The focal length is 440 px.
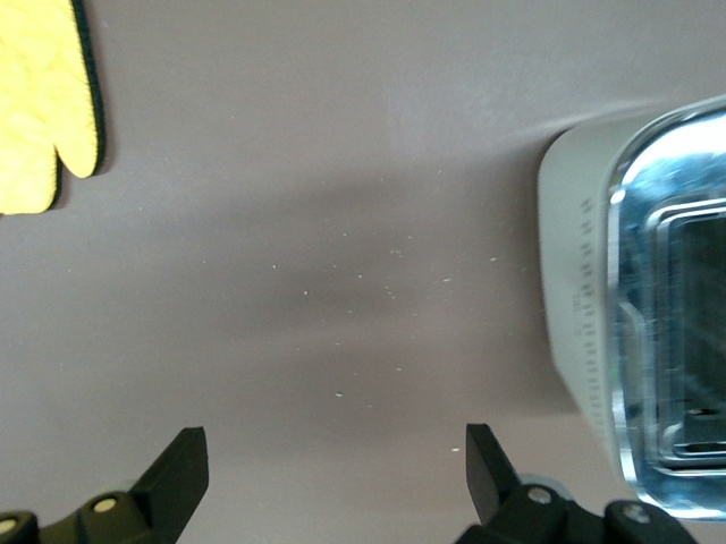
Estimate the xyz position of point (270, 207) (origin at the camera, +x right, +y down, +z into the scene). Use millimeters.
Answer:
(-95, -66, 438)

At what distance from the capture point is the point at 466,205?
41.0cm

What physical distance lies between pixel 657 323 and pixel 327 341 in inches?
12.21

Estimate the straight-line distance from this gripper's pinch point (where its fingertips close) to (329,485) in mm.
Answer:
407

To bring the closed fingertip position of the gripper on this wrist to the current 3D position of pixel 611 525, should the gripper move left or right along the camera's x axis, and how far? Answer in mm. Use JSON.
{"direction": "right", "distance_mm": 64}

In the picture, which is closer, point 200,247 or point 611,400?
point 611,400

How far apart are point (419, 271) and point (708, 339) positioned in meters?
0.235

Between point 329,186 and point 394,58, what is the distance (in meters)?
0.128

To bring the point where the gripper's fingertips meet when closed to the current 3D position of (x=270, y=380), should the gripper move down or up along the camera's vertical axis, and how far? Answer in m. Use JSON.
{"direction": "down", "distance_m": 0.060}

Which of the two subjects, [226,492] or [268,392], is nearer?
[268,392]

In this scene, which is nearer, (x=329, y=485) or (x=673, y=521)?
(x=673, y=521)

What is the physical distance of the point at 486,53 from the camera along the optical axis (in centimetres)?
37.3

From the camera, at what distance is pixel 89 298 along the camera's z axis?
0.498 m

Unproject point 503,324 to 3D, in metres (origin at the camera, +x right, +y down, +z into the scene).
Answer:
(0.137, 0.051, 0.437)

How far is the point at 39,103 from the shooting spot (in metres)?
0.432

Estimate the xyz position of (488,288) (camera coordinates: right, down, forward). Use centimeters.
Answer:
(12.0, 1.4, 42.9)

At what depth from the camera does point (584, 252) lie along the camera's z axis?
26.7 cm

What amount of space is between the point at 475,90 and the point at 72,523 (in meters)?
0.393

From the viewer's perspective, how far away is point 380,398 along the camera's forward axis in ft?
1.571

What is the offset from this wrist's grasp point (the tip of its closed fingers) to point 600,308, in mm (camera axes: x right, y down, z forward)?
(146, -40, 87)

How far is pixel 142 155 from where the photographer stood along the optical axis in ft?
1.452

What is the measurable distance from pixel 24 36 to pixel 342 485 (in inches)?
22.45

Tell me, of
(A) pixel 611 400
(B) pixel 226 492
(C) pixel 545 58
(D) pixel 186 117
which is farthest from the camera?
(B) pixel 226 492

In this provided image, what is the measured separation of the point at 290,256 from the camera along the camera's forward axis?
449 millimetres

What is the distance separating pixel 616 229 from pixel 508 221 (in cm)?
18.2

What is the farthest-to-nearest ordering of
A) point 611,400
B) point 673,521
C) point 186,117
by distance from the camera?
point 186,117
point 611,400
point 673,521

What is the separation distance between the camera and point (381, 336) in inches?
18.06
